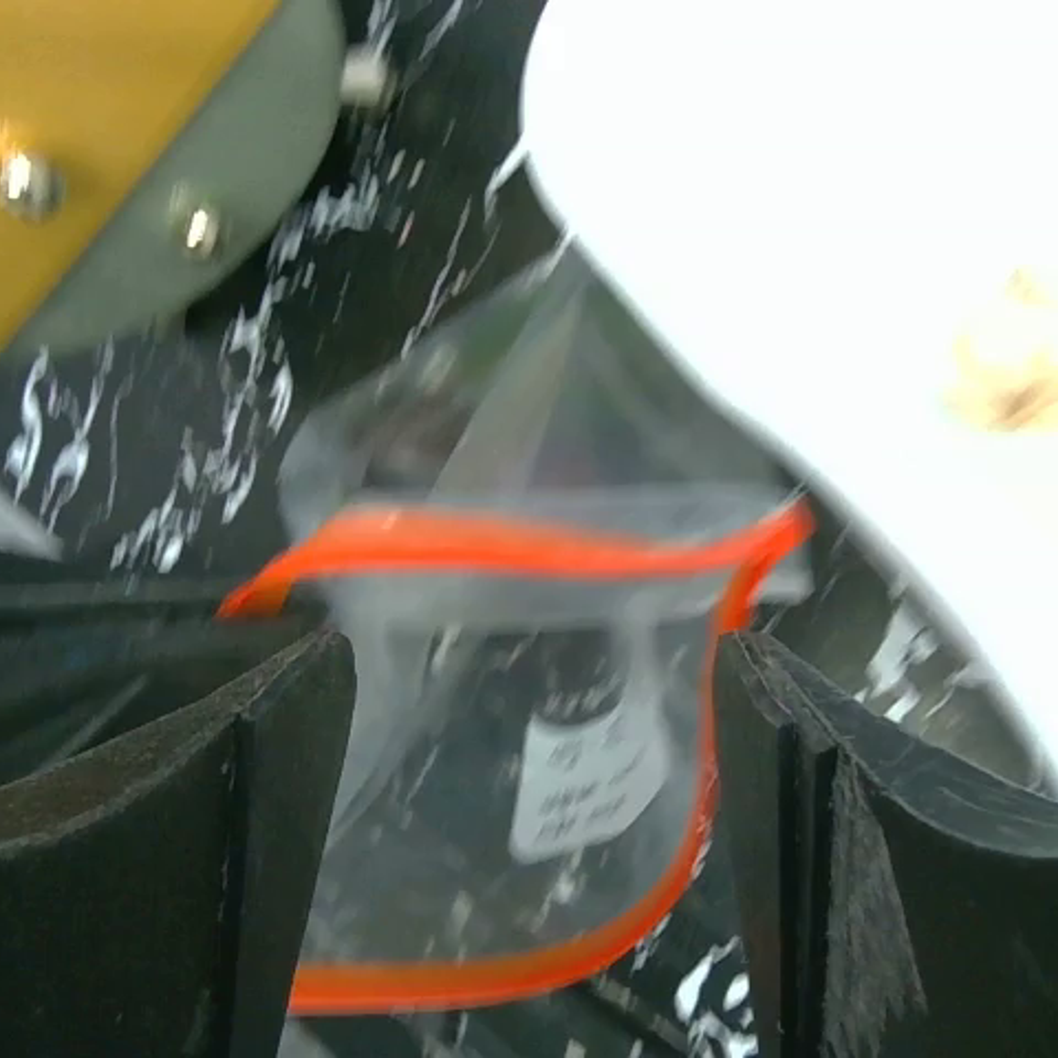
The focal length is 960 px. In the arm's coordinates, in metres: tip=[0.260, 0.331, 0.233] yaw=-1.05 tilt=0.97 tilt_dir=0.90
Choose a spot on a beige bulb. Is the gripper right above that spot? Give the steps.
Beige bulb: at (1026, 364)
Spot straight below the gripper: (834, 582)
Offset right in the image ≈ 0.065 m
Offset up in the image ≈ 0.065 m
Image right, in the arm's axes = (cos(yaw), sin(yaw)) = (cos(-1.05), sin(-1.05)) = (0.498, -0.867)
Image up, in the arm's axes = (-sin(yaw), cos(yaw)) = (0.867, 0.498)
Move = offset right * image right + offset up * image up = 0.065 * (0.498, -0.867) + 0.065 * (0.867, 0.498) = (0.089, -0.024) m
Goal = tip + move = (0.260, 0.331) + (0.089, -0.024) = (0.349, 0.307) m
Distance to move = sqrt(0.089^2 + (-0.024)^2) = 0.092 m
Lined up (within 0.02 m)? 0.092 >= 0.02, so no
